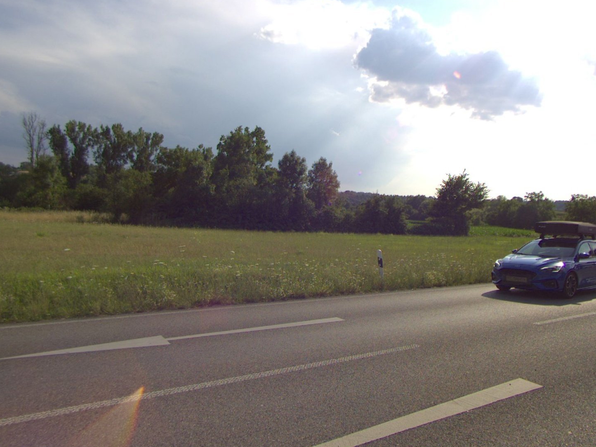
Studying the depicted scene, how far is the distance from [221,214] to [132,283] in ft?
124

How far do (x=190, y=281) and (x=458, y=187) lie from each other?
184ft

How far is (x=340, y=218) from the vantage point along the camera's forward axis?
53259 millimetres

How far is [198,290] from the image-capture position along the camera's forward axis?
8.44m

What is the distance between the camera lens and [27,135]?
68275 mm

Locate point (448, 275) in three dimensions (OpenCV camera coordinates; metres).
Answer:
(4.69, 1.54, 12.61)

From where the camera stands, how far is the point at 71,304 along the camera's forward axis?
7128mm

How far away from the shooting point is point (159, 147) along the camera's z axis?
72.2 metres

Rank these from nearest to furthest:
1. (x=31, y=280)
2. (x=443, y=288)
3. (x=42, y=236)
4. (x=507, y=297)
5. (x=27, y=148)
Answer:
(x=31, y=280), (x=507, y=297), (x=443, y=288), (x=42, y=236), (x=27, y=148)

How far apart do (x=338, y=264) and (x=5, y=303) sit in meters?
7.32

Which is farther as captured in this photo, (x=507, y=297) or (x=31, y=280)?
(x=507, y=297)

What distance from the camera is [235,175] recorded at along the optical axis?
5050 centimetres

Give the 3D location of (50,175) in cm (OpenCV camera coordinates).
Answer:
(-3246, -611, 5326)

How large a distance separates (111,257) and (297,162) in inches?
1592

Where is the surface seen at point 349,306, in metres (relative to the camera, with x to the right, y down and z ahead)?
(1.02, 1.55, 7.92)

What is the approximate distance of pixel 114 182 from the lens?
40.6m

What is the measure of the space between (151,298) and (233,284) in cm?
169

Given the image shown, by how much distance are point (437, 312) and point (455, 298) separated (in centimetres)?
187

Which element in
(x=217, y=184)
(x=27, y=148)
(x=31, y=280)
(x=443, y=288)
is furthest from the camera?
(x=27, y=148)

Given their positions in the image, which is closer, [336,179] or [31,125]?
[336,179]

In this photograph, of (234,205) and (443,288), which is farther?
(234,205)

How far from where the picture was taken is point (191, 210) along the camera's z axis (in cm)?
4441

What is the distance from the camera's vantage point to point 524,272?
10.8 meters
